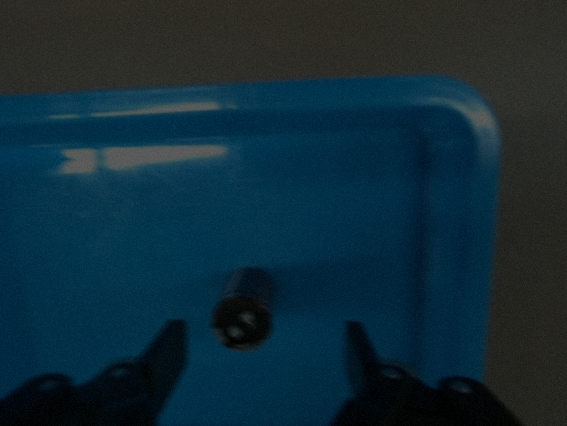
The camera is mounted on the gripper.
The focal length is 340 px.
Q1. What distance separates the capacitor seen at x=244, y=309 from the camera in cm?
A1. 16.4 cm

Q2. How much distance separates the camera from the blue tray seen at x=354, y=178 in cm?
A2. 20.0 cm

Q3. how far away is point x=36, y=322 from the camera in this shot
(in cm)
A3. 21.8 cm

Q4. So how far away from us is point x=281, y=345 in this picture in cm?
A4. 22.0 cm

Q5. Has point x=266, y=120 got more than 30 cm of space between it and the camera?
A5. nope

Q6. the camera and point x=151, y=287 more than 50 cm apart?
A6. nope

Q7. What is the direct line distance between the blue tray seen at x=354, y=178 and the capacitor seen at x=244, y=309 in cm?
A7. 9.7 cm

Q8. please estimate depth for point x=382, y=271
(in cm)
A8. 21.1 cm

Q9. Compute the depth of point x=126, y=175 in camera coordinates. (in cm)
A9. 20.1 cm

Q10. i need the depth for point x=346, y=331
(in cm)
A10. 14.8 cm

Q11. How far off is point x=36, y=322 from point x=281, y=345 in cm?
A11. 15.8 cm

